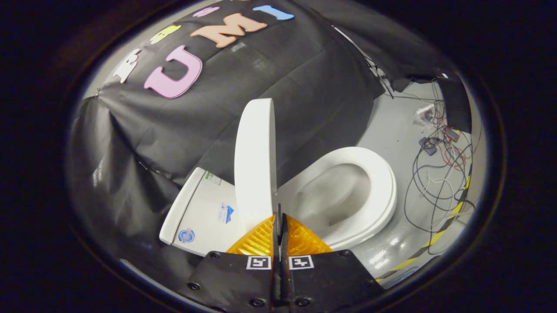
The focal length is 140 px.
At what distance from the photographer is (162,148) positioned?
54.2 centimetres

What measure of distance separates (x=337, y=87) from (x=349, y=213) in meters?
0.719

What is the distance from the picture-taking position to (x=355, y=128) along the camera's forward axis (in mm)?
776

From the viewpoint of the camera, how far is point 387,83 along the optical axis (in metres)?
1.011

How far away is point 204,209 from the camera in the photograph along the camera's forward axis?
34.0cm

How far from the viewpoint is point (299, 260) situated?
0.062 meters

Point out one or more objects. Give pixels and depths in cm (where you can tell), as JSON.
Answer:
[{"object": "open bowl", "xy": [332, 195], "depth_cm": 45.9}, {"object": "white tank", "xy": [198, 209], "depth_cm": 32.7}, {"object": "white toilet lid", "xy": [256, 161], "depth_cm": 13.4}, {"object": "white seat ring", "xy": [383, 182]}]

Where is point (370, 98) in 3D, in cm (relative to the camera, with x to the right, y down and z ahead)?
(62.9, -52.1, 76.8)

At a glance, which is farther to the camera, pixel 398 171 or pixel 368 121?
pixel 368 121

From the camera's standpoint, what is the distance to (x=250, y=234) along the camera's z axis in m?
0.098

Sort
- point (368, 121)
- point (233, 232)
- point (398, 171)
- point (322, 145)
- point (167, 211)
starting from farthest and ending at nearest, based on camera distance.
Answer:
point (368, 121)
point (322, 145)
point (398, 171)
point (167, 211)
point (233, 232)

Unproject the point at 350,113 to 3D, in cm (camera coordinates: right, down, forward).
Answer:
(40.5, -32.9, 73.1)

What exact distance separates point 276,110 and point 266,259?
0.662 m

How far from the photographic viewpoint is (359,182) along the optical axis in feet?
1.292

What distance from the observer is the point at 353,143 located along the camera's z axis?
0.813 meters

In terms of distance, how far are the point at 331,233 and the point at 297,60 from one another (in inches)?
32.02

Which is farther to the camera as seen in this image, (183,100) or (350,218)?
(183,100)

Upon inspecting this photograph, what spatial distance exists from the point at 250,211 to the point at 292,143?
24.21 inches
